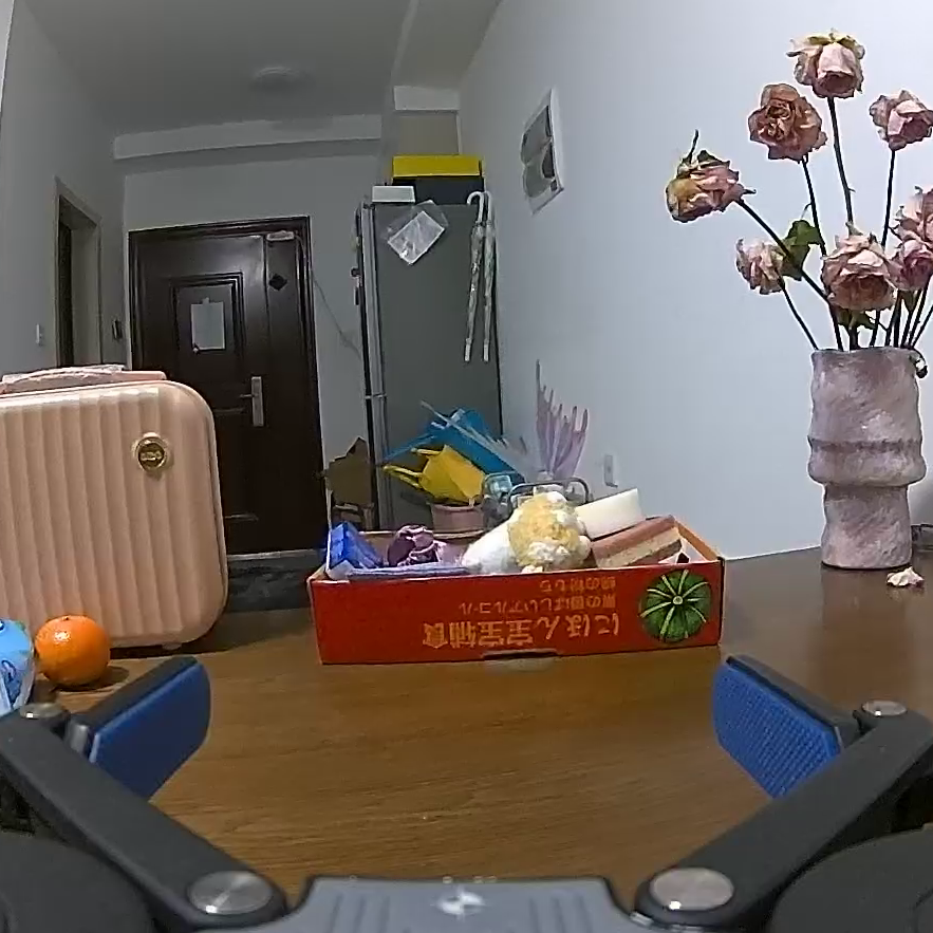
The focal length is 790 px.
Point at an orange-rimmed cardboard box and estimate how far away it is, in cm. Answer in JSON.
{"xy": [640, 604], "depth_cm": 60.3}
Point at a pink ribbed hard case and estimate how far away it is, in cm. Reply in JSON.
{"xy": [59, 490], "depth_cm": 61.9}
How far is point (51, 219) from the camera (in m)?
3.184
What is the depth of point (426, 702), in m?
0.536
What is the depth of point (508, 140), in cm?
295.5
